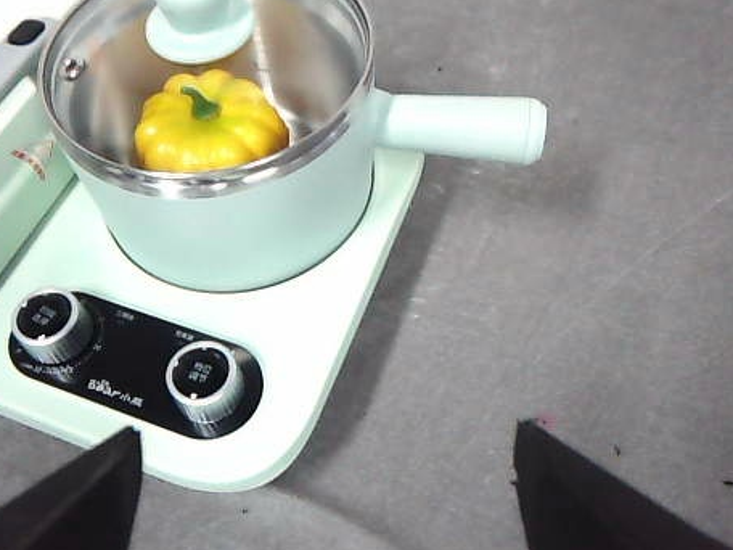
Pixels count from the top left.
Operator: Measure the steamer at (241, 221) to the spot at pixel (653, 525), straight line.
[A] 0.26 m
[B] 0.09 m
[C] 0.15 m
Robot: A
Operator: depth of the steamer at (241, 221)
[A] 0.32 m
[B] 0.22 m
Robot: A
Operator: In this photo, does the yellow pumpkin at (211, 126) lie less than 0.86 m from the point the shot was taken from?
[A] No
[B] Yes
Robot: B
Operator: quick q: the spot at pixel (103, 12) under 0.2 m from the cam?
[A] Yes
[B] No
Robot: B
Operator: What's the 3D distance the yellow pumpkin at (211, 126) to the spot at pixel (650, 32)?
[A] 0.35 m
[B] 1.61 m
[C] 0.76 m
[D] 3.42 m
Robot: A
Operator: Distance of the lid at (214, 57) from the lens?
[A] 1.86 m
[B] 0.31 m
[C] 1.03 m
[D] 0.57 m
Robot: B
